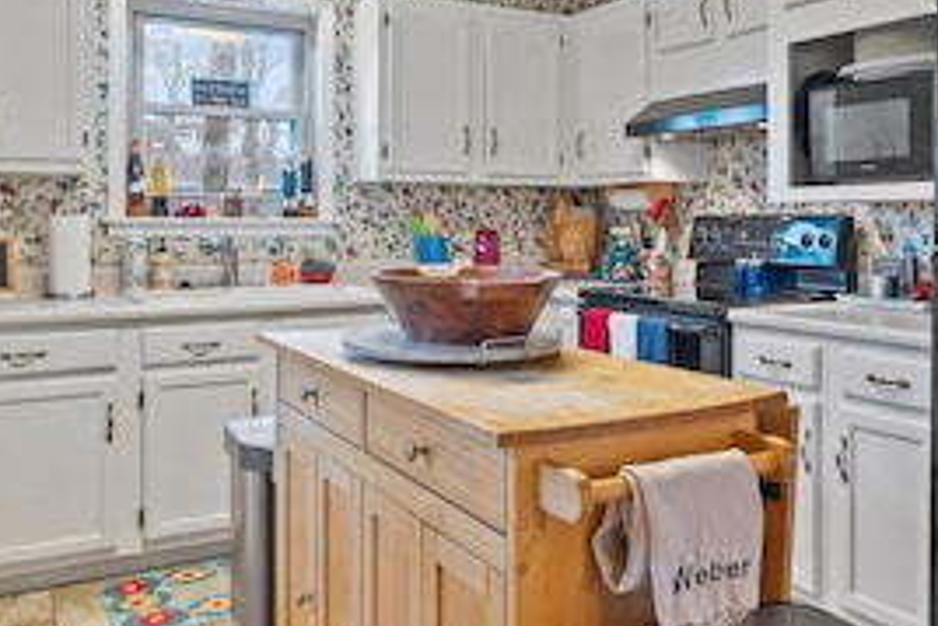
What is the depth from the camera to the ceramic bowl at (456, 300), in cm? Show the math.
Edges: (375, 286), (557, 286)
Physical size parallel to the image plane: about 32.8 cm
Size in the image = 557 - 375 = 182 px
Focal length: about 970 px
Distance from the camera = focal length * physical size / size in the image = 970 * 32.8 / 182 = 174.8 cm
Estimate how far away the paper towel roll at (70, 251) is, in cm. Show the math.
Edges: (70, 213), (70, 299)
Physical size parallel to the image plane: about 31.7 cm
Size in the image = 299 - 213 = 86 px
Distance from the camera = focal length * physical size / size in the image = 970 * 31.7 / 86 = 357.5 cm
